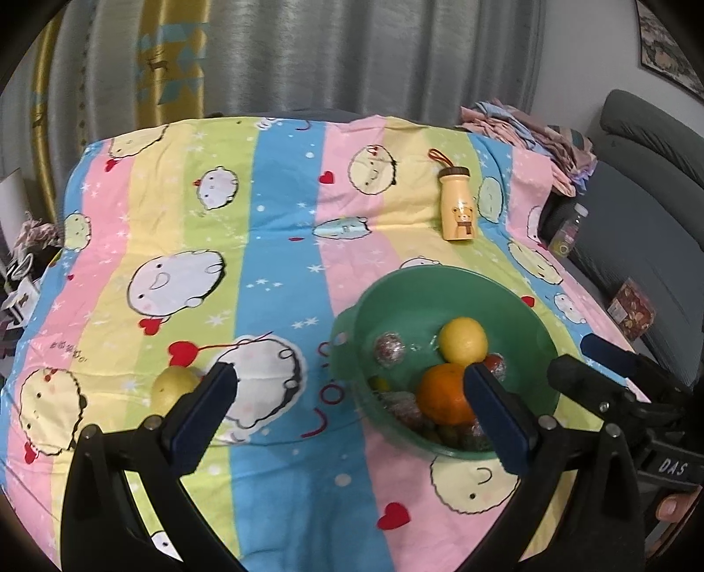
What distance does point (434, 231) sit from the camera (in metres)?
0.514

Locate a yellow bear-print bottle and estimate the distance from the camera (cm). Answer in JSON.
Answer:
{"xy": [457, 207], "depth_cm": 45.0}

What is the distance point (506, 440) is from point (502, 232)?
0.624 m

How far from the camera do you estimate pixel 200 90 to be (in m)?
0.574

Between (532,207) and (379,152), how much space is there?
1.462 ft

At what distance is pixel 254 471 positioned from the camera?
17.7 cm

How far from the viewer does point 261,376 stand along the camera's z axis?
25.1 cm

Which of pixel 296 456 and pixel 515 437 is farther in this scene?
pixel 296 456

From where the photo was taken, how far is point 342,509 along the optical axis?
0.162 meters

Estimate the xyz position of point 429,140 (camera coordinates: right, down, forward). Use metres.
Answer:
(0.155, -0.302, 0.477)

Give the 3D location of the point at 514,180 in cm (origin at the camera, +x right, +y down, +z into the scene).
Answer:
(39.0, -26.1, 53.2)

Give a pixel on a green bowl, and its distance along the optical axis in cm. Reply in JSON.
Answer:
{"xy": [396, 290], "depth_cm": 27.5}

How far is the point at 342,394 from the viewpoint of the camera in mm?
245

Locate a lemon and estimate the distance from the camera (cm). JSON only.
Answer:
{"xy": [462, 345], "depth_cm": 25.4}

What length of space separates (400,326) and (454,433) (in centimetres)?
13.1

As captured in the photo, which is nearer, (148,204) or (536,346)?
(536,346)

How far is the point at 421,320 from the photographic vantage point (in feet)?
0.992

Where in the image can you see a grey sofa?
[638,176]

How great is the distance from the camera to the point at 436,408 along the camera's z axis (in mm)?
197

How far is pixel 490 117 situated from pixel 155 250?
84.9cm
